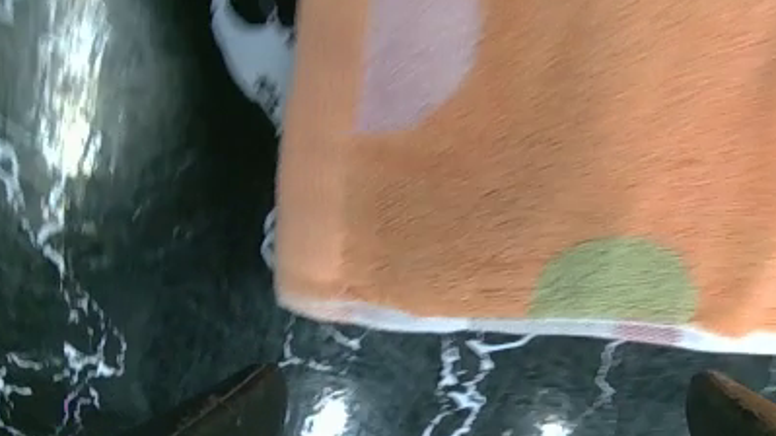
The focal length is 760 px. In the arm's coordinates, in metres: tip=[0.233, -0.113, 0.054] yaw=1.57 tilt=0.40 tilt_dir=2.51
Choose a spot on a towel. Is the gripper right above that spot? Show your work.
Towel: at (757, 86)
Going straight down, the gripper lands at: (454, 308)
Error right in the picture ≈ 0.071 m
Error up in the picture ≈ 0.047 m
Picture right, in the arm's axes = (cos(yaw), sin(yaw)) = (cos(1.57), sin(1.57)) = (0.001, 1.000)
Picture up, in the arm's axes = (-sin(yaw), cos(yaw)) = (-1.000, 0.001)
Move = error right × picture right + error up × picture up = 0.071 × (0.001, 1.000) + 0.047 × (-1.000, 0.001) = (-0.047, 0.071) m
Target = tip + move = (0.233, -0.113) + (-0.047, 0.071) = (0.186, -0.042) m
Length of the move = √((-0.047)² + 0.071²) = 0.085 m
Lined up (within 0.02 m)? 0.085 ≥ 0.02, so no
